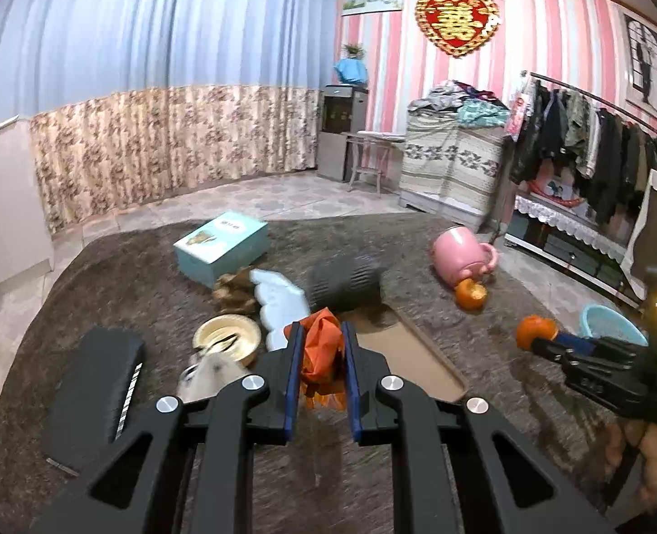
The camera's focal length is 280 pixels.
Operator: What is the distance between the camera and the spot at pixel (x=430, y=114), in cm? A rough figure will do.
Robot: 179 cm
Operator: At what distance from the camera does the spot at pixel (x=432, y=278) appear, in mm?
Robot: 385 mm
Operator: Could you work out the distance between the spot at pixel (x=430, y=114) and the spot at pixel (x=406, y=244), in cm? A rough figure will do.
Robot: 185 cm
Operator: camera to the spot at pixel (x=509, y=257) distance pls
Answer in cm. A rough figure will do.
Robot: 167 cm
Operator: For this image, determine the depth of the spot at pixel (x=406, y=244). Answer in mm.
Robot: 453 mm
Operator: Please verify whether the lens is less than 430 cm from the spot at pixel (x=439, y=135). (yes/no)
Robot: yes
